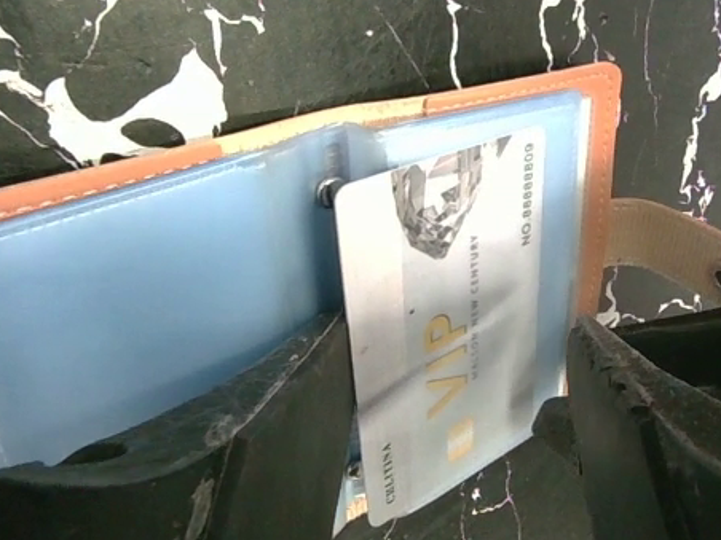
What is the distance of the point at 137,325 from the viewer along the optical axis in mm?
123

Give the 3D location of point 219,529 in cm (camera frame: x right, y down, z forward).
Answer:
(-1.4, 2.6, 7.3)

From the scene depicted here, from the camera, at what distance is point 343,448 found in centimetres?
13.8

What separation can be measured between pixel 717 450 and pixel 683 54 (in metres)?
0.149

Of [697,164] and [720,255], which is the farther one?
[697,164]

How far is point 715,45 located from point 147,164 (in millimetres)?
165

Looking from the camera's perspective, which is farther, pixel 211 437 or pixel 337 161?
pixel 337 161

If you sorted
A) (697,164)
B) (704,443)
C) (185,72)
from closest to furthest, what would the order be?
(704,443)
(185,72)
(697,164)

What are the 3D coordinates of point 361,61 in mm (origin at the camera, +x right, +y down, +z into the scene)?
(1, -41, 134)

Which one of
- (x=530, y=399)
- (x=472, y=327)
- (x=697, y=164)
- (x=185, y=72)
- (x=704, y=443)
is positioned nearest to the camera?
(x=704, y=443)

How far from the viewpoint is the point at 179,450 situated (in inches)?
3.19

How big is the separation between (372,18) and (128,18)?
0.044 metres

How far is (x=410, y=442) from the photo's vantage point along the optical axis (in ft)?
0.531

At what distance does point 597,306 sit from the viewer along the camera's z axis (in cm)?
20.8

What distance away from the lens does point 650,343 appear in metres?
0.171

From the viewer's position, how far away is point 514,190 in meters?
0.149

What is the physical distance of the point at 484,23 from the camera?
0.145m

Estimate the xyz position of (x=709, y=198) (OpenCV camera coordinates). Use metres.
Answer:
(0.118, -0.024, 0.219)

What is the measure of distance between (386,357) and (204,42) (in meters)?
0.070

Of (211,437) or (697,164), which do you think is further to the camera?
(697,164)

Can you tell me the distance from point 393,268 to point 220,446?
2.58 inches

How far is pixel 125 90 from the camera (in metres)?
0.116

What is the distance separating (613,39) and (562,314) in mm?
73
